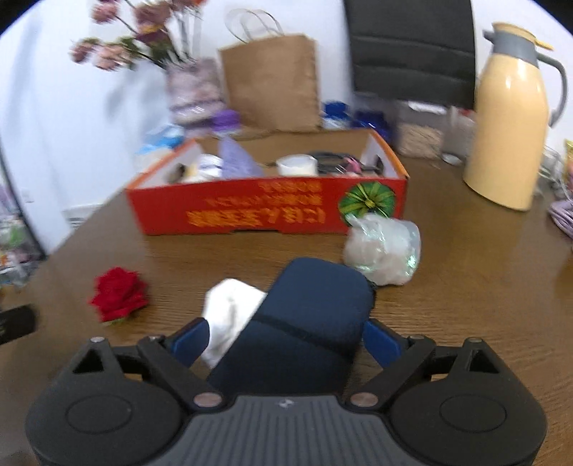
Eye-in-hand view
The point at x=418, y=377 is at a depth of 70 mm.
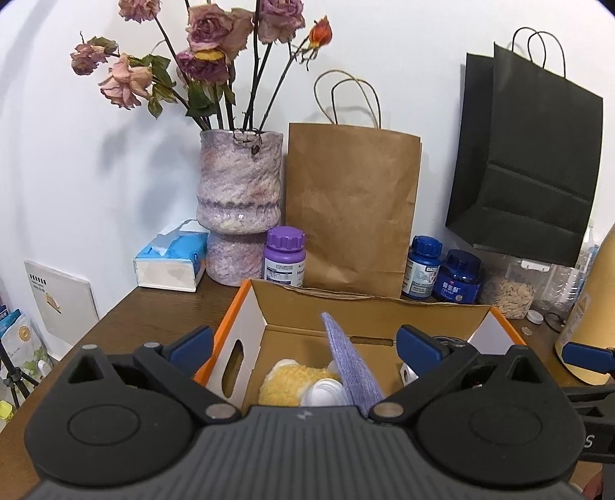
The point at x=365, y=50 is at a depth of 378 mm.
